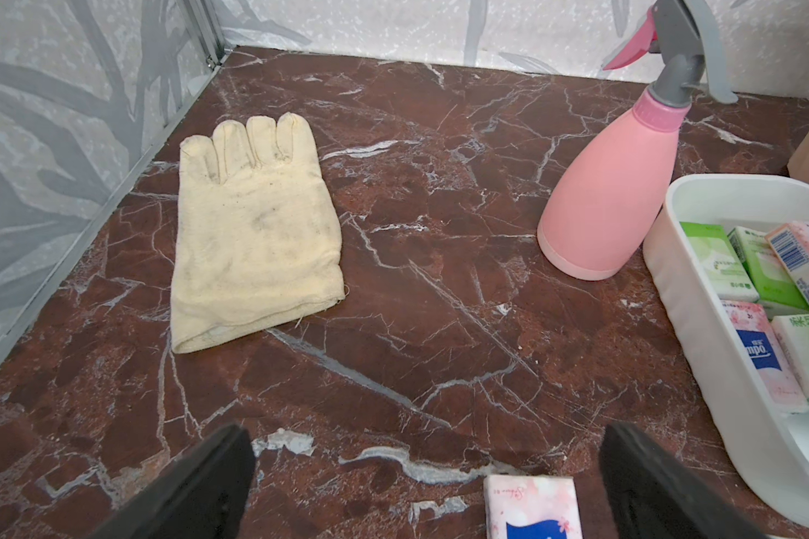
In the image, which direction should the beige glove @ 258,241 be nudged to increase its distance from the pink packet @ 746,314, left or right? left
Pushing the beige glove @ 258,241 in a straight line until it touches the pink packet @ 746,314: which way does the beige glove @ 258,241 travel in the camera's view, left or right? right
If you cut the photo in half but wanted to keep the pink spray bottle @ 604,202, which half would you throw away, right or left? left
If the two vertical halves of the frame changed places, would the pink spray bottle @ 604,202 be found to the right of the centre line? no
